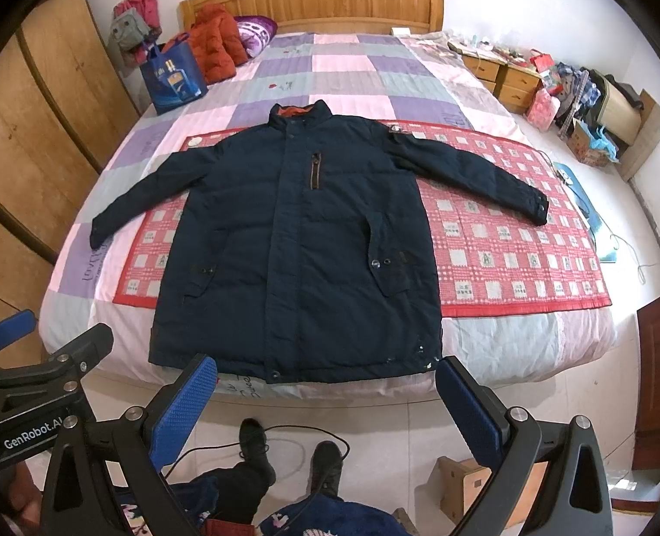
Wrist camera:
How far does the blue bag located at (173, 80) lie from the point of view of this shot, in cm? Number only.
89.5
